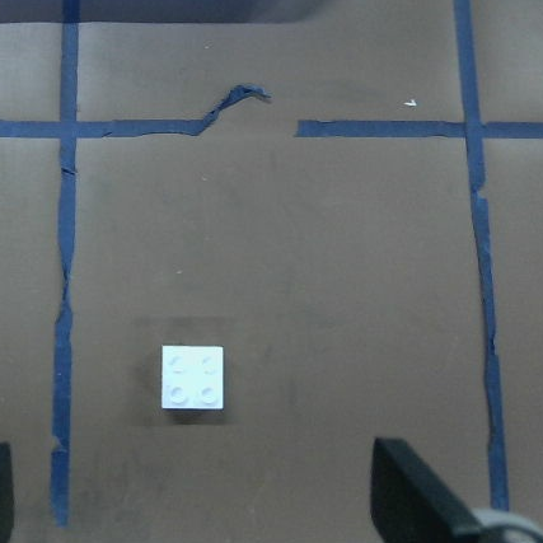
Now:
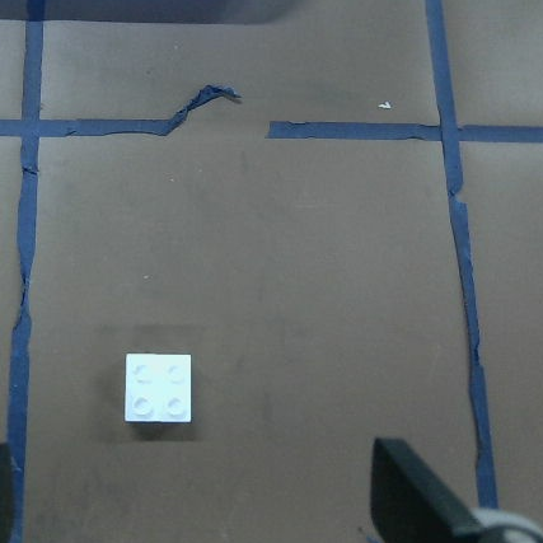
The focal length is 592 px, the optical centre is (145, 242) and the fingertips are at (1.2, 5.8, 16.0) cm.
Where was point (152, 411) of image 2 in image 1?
[187, 399]
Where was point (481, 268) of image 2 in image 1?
[499, 262]
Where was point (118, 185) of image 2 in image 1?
[153, 184]
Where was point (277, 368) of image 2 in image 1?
[303, 358]
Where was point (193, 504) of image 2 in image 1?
[224, 482]
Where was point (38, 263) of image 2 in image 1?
[78, 260]
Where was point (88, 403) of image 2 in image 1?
[127, 390]
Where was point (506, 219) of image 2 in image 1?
[526, 214]
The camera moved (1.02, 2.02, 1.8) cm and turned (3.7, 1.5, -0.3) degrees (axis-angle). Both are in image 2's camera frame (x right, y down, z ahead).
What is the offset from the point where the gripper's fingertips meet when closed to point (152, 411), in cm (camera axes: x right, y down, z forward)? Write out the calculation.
Match in image 1: (187, 399)
Lens distortion: small
With the camera's turn undone = (187, 399) rotated by (-3.7, -1.5, 0.3) degrees = (171, 441)
Parallax in y = 441 - 411 = 30 px
Pixels from centre = 441 - 242 = 199 px
Depth = (focal length × move down - pixels from centre × move ahead) / parallax = (592 × 2.02 - 199 × 1.8) / 30 = (1195.84 - 358.2) / 30 = 837.64 / 30 = 27.9 cm
Right of the camera = (x - centre x) × depth / focal length = (152 - 145) × 27.9 / 592 = 0.3 cm
Down from the camera = (y - centre y) × depth / focal length = (411 - 242) × 27.9 / 592 = 8.0 cm
From the fingertips = (right, down, depth) - fingertips = (0.3, 8.0, 27.9) - (1.2, 5.8, 16.0) = (-0.9, 2.2, 11.9) cm
Would closing now pinch that exact spot? no
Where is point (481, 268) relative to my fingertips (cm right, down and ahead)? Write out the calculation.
Match in image 1: (499, 262)
Lens distortion: small
With the camera's turn undone = (499, 262) rotated by (-3.7, -1.5, 0.3) degrees = (480, 302)
Parallax in y = 302 - 268 = 34 px
Pixels from centre = 302 - 242 = 60 px
Depth = (focal length × move down - pixels from centre × move ahead) / parallax = (592 × 2.02 - 60 × 1.8) / 34 = (1195.84 - 108) / 34 = 1087.84 / 34 = 32.0 cm
Right of the camera = (x - centre x) × depth / focal length = (481 - 145) × 32.0 / 592 = 18.2 cm
Down from the camera = (y - centre y) × depth / focal length = (268 - 242) × 32.0 / 592 = 1.4 cm
From the fingertips = (right, down, depth) - fingertips = (18.2, 1.4, 32.0) - (1.2, 5.8, 16.0) = (17.0, -4.4, 16.0) cm
Would closing now pinch that exact spot? no
